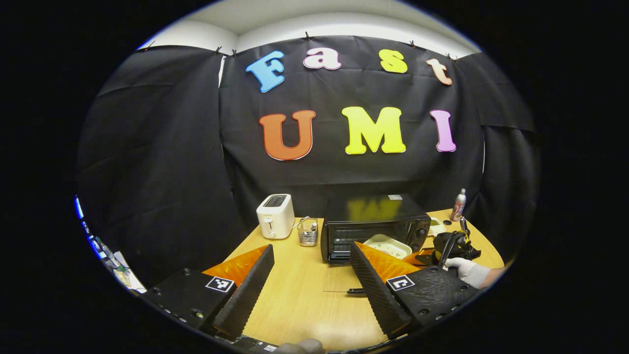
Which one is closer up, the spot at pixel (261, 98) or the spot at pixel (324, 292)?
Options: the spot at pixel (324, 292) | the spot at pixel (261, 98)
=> the spot at pixel (324, 292)
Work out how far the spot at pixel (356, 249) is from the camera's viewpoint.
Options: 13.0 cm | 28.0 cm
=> 13.0 cm
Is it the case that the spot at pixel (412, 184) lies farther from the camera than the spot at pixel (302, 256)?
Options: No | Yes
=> Yes
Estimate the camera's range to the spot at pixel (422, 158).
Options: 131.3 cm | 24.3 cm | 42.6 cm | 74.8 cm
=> 74.8 cm
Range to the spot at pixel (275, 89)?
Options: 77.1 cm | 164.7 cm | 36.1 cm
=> 77.1 cm
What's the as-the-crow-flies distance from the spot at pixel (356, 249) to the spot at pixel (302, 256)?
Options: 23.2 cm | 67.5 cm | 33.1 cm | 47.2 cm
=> 47.2 cm
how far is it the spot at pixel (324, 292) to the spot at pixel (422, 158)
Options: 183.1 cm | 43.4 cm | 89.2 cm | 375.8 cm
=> 89.2 cm
